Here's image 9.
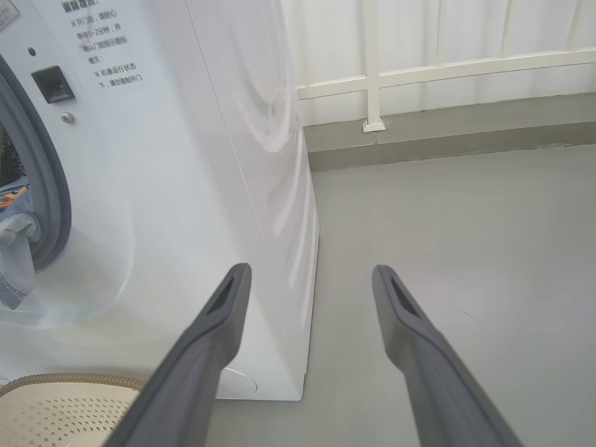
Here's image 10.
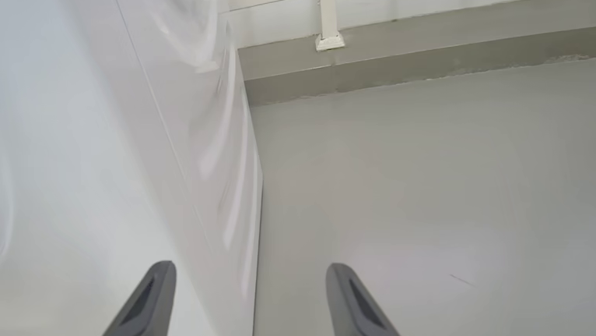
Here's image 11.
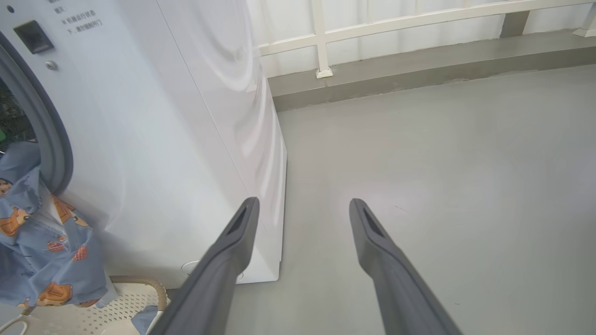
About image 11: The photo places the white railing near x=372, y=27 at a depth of 912 millimetres.
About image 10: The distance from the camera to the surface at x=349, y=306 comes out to 86 millimetres.
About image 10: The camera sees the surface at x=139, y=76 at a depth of 234 millimetres.
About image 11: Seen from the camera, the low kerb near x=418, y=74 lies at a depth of 888 millimetres.
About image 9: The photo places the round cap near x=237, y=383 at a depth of 398 millimetres.
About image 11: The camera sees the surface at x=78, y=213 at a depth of 315 millimetres.
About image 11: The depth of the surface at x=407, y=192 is 549 millimetres.
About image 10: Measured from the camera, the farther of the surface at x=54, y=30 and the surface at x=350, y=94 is the surface at x=350, y=94.
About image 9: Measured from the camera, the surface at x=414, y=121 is 1067 millimetres away.
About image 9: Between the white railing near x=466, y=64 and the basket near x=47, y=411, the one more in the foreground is the basket.
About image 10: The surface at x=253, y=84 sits 994 millimetres from the camera.
